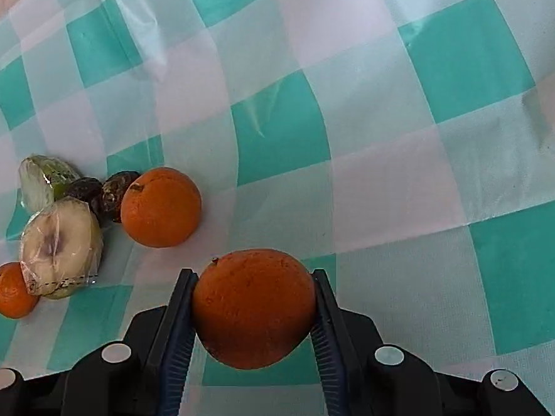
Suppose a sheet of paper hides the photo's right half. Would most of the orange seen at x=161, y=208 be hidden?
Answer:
No
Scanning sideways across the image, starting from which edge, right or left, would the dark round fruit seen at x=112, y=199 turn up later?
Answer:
Right
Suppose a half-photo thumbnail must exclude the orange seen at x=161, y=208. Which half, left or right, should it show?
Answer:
Right
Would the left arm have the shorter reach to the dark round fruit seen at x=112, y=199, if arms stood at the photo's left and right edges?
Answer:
Yes
